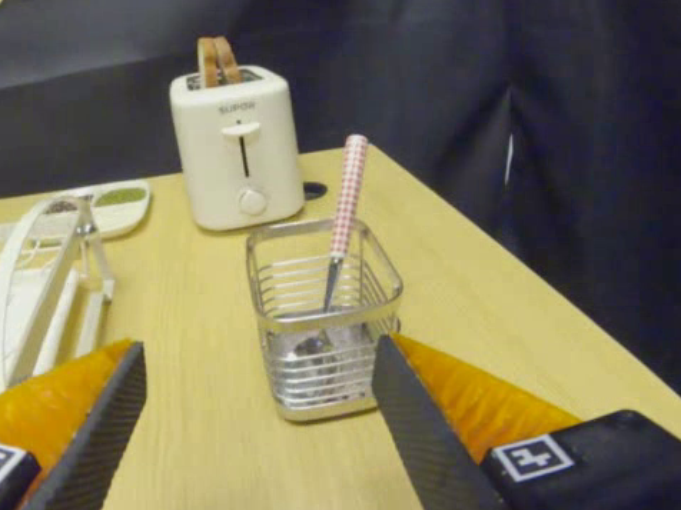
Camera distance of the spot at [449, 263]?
41.0 centimeters

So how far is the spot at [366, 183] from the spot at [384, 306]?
39.3 centimeters

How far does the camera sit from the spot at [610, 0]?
50.6 centimeters

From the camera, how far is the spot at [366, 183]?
59.2 centimeters

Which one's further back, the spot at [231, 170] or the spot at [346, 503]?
The spot at [231, 170]

